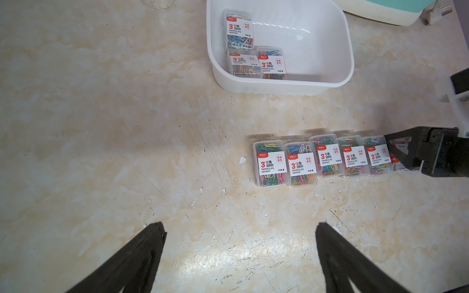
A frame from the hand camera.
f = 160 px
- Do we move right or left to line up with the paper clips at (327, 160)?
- right
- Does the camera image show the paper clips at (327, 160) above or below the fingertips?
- above
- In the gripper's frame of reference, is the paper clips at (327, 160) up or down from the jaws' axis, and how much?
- down 6.1 cm
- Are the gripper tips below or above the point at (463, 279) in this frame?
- above
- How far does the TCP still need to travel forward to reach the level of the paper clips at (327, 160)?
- 16.7 cm
